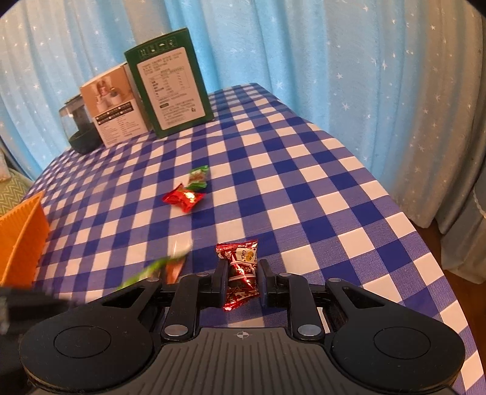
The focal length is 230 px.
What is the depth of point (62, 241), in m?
0.28
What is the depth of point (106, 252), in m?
0.25
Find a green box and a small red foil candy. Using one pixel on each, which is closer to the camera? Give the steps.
Green box: at (164, 67), depth ≈ 34.3 cm
Small red foil candy: at (240, 255), depth ≈ 14.5 cm
Depths: 14.5 < 34.3
Answer: small red foil candy
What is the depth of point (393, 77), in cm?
55.3
